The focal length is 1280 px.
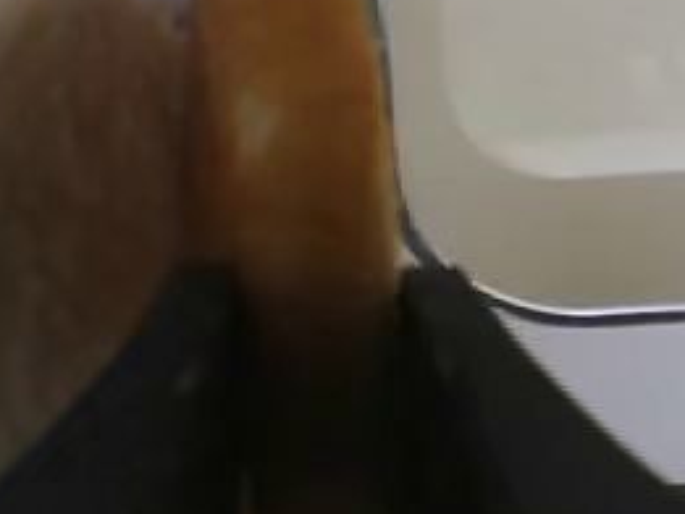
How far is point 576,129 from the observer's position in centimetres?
20.4

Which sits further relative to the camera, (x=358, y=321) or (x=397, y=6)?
(x=397, y=6)

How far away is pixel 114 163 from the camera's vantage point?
163mm

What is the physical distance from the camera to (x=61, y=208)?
0.149 m

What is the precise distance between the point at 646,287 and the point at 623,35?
3.8cm

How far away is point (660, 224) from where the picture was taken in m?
0.202

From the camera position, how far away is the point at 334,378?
112mm

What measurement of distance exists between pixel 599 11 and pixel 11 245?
9.8 cm

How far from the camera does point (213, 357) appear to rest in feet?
0.330

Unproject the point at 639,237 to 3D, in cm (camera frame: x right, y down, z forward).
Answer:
(4.6, -0.3, 20.1)

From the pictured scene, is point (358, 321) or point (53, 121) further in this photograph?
point (53, 121)

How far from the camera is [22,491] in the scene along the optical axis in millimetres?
82

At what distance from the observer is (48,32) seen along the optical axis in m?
0.144

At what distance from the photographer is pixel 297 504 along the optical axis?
117mm

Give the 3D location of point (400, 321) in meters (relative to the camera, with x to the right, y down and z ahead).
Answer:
(0.005, 0.005, 0.112)

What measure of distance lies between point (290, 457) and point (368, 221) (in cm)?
2.2

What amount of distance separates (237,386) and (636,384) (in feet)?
0.448

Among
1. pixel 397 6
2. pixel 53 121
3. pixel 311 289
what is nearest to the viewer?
pixel 311 289

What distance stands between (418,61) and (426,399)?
3.93 inches

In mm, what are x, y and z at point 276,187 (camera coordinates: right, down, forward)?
(-6, -6, 110)

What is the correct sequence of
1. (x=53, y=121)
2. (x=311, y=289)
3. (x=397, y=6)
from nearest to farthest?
(x=311, y=289), (x=53, y=121), (x=397, y=6)

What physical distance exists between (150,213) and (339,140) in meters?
0.068

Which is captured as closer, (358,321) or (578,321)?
(358,321)
